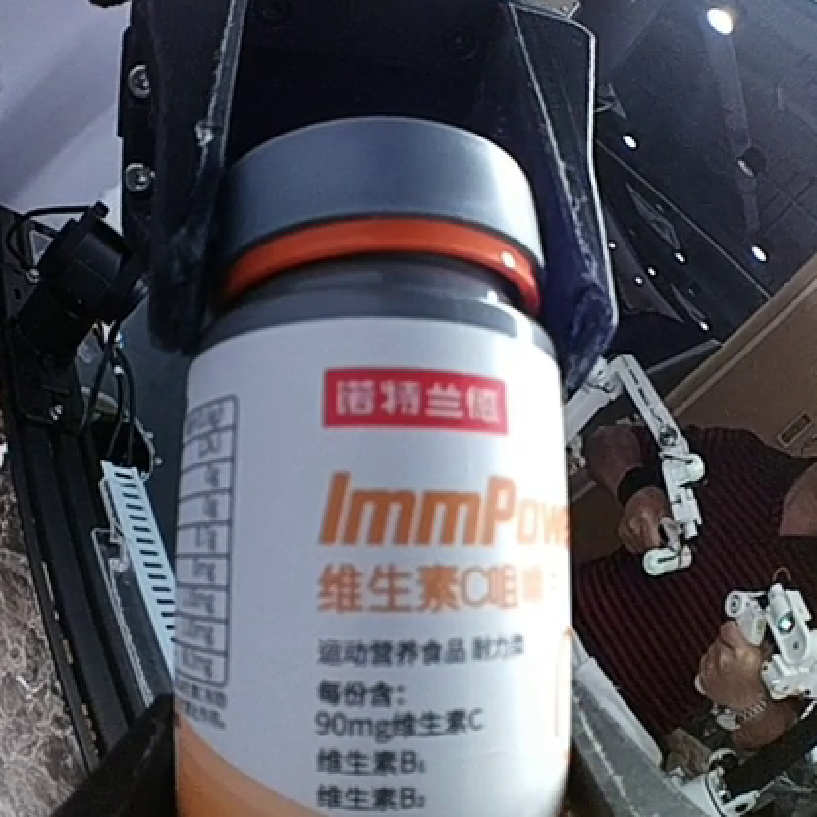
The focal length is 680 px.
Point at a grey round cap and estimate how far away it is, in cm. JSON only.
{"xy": [374, 165], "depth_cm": 7.7}
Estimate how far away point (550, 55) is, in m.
0.12
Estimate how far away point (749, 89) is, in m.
3.53
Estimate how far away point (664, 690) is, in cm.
89.9
